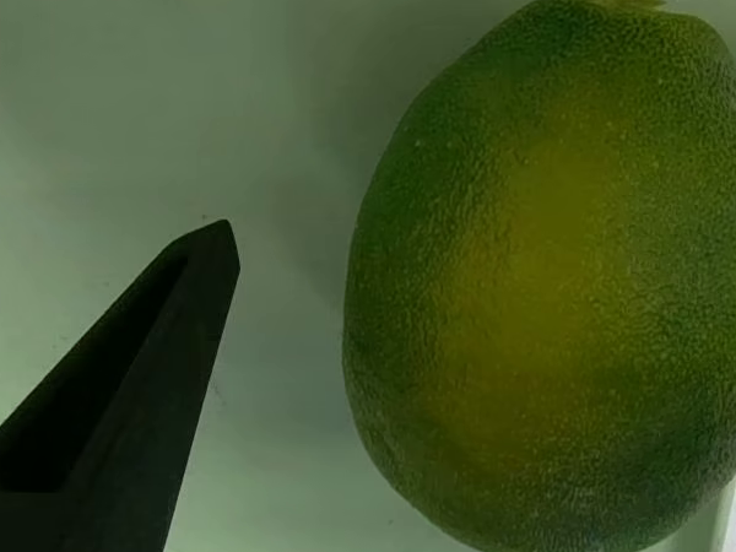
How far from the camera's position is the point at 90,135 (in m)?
0.148

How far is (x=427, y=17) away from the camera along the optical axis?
13.2cm

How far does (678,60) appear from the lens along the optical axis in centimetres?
8.6

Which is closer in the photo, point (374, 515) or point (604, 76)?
point (604, 76)

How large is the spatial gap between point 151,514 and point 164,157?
2.95 inches

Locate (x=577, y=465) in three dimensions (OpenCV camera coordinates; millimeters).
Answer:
(26, 23, 95)

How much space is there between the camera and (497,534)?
10.5 centimetres

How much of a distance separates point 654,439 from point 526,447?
1.6 centimetres

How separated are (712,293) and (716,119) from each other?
0.066ft

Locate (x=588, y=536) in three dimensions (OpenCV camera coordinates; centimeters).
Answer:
(2.9, 3.5, 10.2)

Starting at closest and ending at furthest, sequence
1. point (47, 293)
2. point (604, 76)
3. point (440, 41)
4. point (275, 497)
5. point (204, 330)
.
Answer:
point (604, 76), point (204, 330), point (440, 41), point (47, 293), point (275, 497)

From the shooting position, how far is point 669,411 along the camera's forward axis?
0.093 metres

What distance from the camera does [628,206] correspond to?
0.088 metres

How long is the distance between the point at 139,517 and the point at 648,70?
0.074 metres

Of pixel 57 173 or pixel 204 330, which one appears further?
pixel 57 173

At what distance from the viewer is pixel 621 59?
0.280ft

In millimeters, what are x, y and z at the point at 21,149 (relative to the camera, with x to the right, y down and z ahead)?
(-61, -23, 151)

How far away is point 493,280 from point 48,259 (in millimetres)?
103

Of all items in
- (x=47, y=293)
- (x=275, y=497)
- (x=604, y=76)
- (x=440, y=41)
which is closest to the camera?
(x=604, y=76)

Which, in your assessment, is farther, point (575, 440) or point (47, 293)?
point (47, 293)

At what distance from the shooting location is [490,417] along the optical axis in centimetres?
9.6

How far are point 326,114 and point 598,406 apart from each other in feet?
0.245

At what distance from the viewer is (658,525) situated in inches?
4.02
